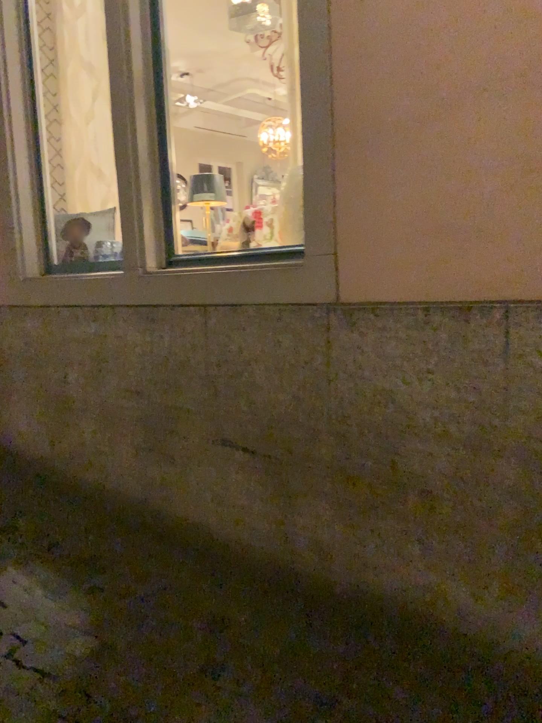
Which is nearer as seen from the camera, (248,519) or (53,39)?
(248,519)

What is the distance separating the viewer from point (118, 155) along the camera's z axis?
2830mm

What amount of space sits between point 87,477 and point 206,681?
1.55 meters

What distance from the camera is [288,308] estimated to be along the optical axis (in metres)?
2.27

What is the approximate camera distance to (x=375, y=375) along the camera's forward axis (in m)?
2.05

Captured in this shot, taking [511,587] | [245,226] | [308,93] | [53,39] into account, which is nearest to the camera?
[511,587]

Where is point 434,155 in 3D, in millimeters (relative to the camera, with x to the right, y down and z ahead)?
(508, -611, 1852)

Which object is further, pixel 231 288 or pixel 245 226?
pixel 245 226

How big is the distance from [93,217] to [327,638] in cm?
259

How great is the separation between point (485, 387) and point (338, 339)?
540mm

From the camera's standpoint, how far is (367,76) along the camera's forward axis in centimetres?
196

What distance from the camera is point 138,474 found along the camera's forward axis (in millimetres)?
2920

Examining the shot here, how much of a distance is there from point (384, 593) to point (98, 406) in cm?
170

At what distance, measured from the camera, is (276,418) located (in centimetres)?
234

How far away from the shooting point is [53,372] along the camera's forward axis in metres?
3.31

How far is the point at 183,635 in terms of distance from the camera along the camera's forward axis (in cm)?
211

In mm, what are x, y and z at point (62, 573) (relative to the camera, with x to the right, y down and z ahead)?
(-859, 909, 2486)

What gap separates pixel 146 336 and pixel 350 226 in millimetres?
1163

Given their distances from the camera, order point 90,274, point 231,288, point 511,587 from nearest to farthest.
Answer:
point 511,587, point 231,288, point 90,274

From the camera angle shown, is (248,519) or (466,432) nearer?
(466,432)

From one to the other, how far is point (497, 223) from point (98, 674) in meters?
1.88

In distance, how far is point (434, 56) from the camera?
1813 mm

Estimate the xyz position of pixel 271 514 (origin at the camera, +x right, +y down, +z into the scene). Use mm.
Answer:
(5, 644, 2412)
